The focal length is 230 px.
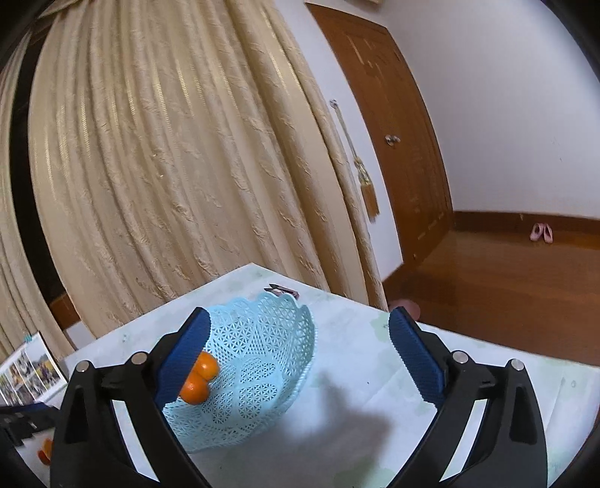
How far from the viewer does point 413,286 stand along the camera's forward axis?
1.439 metres

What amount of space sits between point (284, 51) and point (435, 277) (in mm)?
1635

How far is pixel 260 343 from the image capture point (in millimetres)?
263

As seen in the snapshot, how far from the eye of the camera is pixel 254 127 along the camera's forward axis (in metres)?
0.753

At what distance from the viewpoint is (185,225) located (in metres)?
0.651

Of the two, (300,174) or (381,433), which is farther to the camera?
(300,174)

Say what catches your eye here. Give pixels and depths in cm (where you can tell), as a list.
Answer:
- light blue lattice basket [262, 338]: 26.5 cm
- photo calendar [32, 371]

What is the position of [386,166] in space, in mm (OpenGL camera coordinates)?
(562, 505, -1318)

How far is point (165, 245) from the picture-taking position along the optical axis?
27.91 inches

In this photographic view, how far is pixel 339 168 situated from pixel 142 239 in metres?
0.763

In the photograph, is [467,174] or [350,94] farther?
[467,174]

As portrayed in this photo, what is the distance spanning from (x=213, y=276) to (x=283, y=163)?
1.583ft

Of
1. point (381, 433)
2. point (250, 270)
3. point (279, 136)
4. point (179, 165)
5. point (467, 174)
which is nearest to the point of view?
point (381, 433)

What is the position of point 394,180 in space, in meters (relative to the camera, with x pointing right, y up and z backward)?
(0.628, 0.430, -1.364)

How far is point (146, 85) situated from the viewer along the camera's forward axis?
19.84 inches

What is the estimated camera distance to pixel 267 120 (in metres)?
0.797

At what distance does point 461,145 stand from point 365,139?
1153 millimetres

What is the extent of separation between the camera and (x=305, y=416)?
0.513 ft
